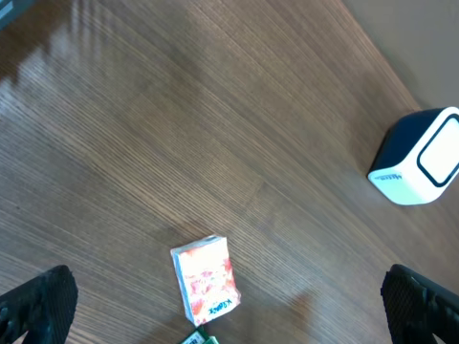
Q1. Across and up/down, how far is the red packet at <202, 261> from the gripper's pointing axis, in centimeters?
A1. Left 2.8 cm and down 13.1 cm.

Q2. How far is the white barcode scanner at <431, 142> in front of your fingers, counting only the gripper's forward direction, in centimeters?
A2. About 29.8 cm.

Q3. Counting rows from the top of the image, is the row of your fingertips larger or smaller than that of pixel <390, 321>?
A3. Smaller.

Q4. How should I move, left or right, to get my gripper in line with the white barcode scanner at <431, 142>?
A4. Right.

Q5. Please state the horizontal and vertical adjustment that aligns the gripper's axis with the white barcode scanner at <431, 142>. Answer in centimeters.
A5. Right 25.4 cm and down 6.6 cm.

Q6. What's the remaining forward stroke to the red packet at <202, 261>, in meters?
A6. About 0.155 m.

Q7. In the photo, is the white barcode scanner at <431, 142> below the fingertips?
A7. No.

